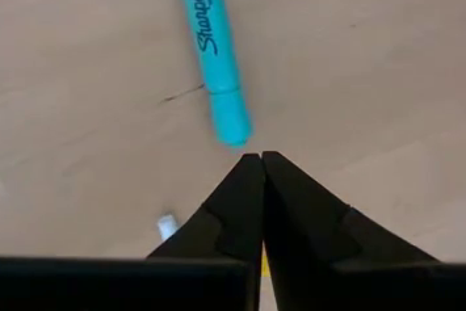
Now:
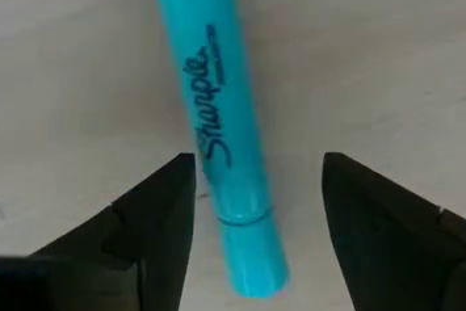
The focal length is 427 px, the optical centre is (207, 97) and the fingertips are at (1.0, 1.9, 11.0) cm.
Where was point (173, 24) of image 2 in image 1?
out of view
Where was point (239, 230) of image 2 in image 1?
[220, 96]
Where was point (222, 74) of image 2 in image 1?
out of view
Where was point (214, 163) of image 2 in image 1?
[207, 52]
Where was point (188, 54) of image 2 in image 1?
out of view
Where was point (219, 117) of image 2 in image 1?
[210, 24]
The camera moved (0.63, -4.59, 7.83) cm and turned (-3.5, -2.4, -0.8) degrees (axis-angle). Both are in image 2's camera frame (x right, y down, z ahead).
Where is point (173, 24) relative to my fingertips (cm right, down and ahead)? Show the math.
In image 1: out of view, so can't triangulate
Depth by eye ≈ 9.2 cm
Right of the camera = (x - centre x) · depth / focal length = (173 - 207) · 9.2 / 427 = -0.7 cm
Down from the camera = (y - centre y) · depth / focal length = (24 - 97) · 9.2 / 427 = -1.6 cm
From the fingertips = (right, down, depth) - fingertips = (-0.7, -1.6, 9.2) - (1.0, 1.9, 11.0) = (-1.7, -3.5, -1.8) cm
Between the fingers? no
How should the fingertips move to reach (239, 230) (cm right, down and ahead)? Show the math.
In image 1: (220, 96)
Lens distortion: small
Without the rotation = (220, 96) rotated by (3.5, 2.4, 0.8) degrees = (238, 70)
Parallax in y = 70 - 230 = -160 px
Pixels from centre = 70 - 97 = -27 px
Depth = (focal length · move down - pixels from centre · move ahead) / parallax = (427 · (-4.59) - (-27) · 7.83) / (-160) = (-1959.93 - (-211.41)) / (-160) = -1748.52 / (-160) = 10.9 cm
Right of the camera = (x - centre x) · depth / focal length = (239 - 207) · 10.9 / 427 = 0.8 cm
Down from the camera = (y - centre y) · depth / focal length = (230 - 97) · 10.9 / 427 = 3.4 cm
From the fingertips = (right, down, depth) - fingertips = (0.8, 3.4, 10.9) - (1.0, 1.9, 11.0) = (-0.2, 1.5, -0.1) cm
Between the fingers? maybe
